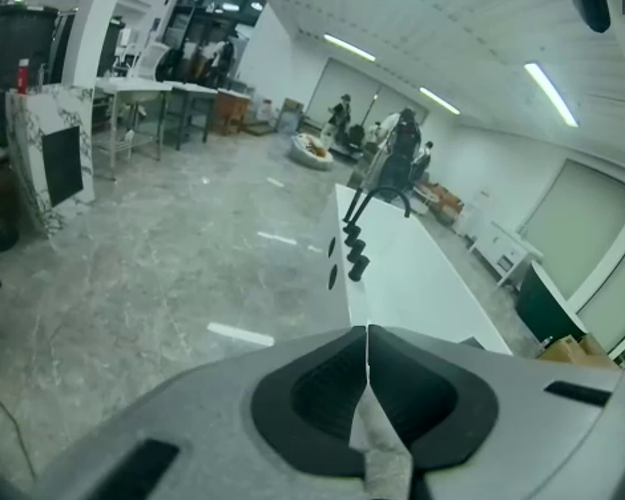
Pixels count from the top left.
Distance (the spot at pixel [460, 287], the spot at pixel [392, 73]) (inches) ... 237.4
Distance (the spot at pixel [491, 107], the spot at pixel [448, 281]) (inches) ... 174.2
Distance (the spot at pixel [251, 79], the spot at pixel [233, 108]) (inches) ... 108.8
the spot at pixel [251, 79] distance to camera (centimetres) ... 459.8
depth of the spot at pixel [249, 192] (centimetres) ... 204.5
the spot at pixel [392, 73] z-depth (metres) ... 3.976
